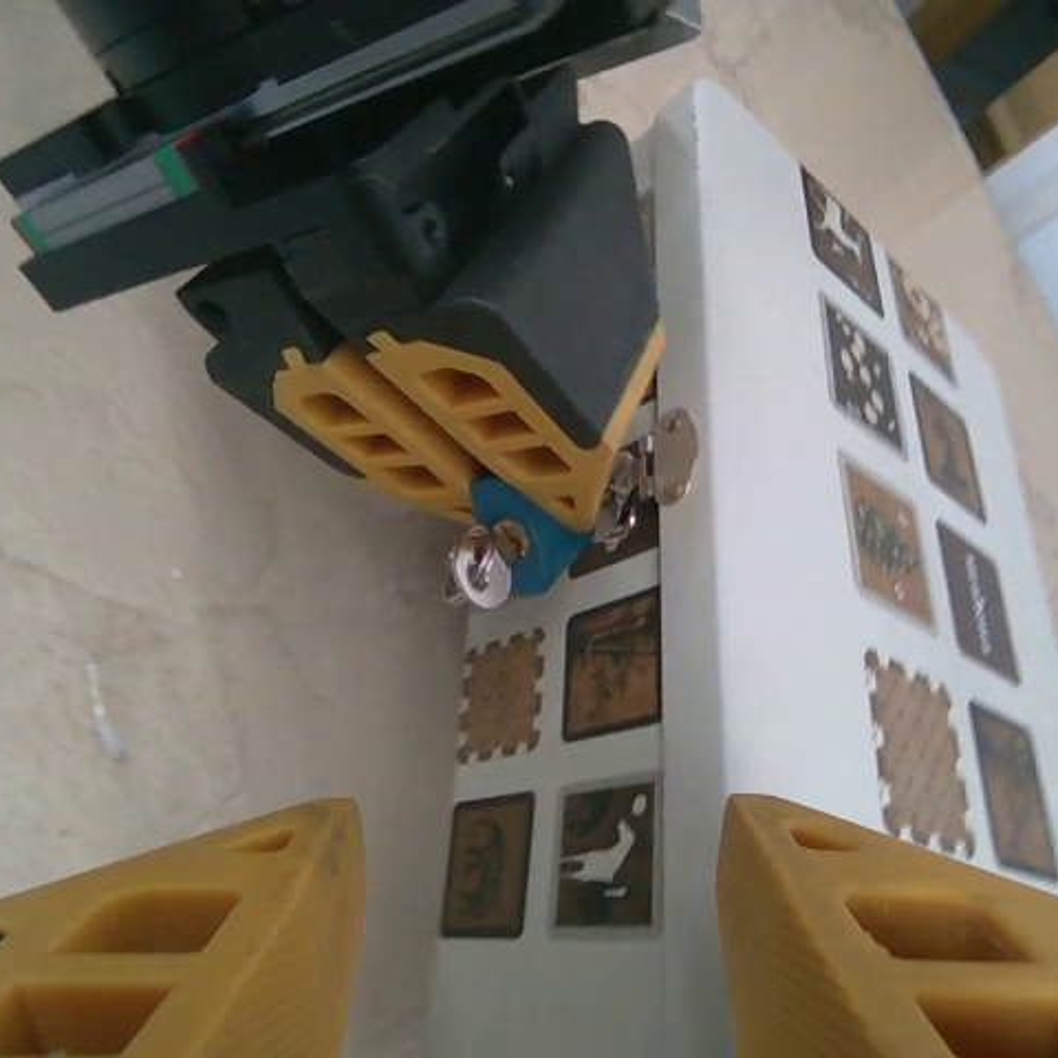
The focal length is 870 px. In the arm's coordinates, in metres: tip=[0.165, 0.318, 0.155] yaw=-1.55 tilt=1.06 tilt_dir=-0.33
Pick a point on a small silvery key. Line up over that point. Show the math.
Small silvery key: pixel (479, 574)
Spot straight below the gripper: (224, 915)
Error right in the picture ≈ 0.013 m
Error up in the picture ≈ 0.053 m
Picture right, in the arm's axes = (cos(yaw), sin(yaw)) = (cos(-1.55), sin(-1.55)) = (0.021, -1.000)
Picture up, in the arm's axes = (-sin(yaw), cos(yaw)) = (1.000, 0.021)
Move = error right * picture right + error up * picture up = 0.013 * (0.021, -1.000) + 0.053 * (1.000, 0.021) = (0.053, -0.012) m
New position = tip + move = (0.165, 0.318) + (0.053, -0.012) = (0.218, 0.306) m
Length of the move = sqrt(0.053^2 + (-0.012)^2) = 0.054 m
Lined up before moving (within 0.02 m)? 0.054 >= 0.02, so no
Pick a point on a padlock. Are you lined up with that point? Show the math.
Padlock: pixel (538, 549)
Spot straight below the gripper: (224, 915)
Error right in the picture ≈ 0.024 m
Error up in the picture ≈ 0.060 m
Picture right, in the arm's axes = (cos(yaw), sin(yaw)) = (cos(-1.55), sin(-1.55)) = (0.021, -1.000)
Picture up, in the arm's axes = (-sin(yaw), cos(yaw)) = (1.000, 0.021)
Move = error right * picture right + error up * picture up = 0.024 * (0.021, -1.000) + 0.060 * (1.000, 0.021) = (0.061, -0.023) m
New position = tip + move = (0.165, 0.318) + (0.061, -0.023) = (0.226, 0.295) m
Length of the move = sqrt(0.061^2 + (-0.023)^2) = 0.065 m
Lined up (within 0.02 m)? 0.065 >= 0.02, so no
